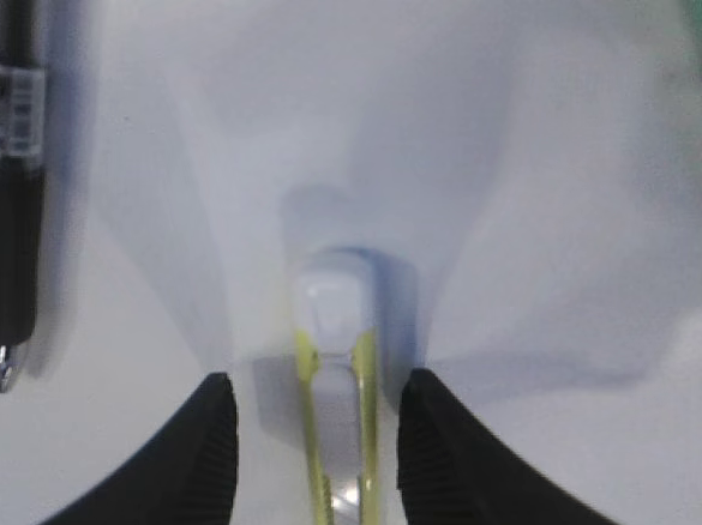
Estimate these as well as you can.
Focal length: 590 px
The up/down move of the end effector in its own frame that lines it up with the black pen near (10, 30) is 6.8 cm up.
Relative to the jaws, the side-to-side position of the black pen is 4.7 cm to the left.
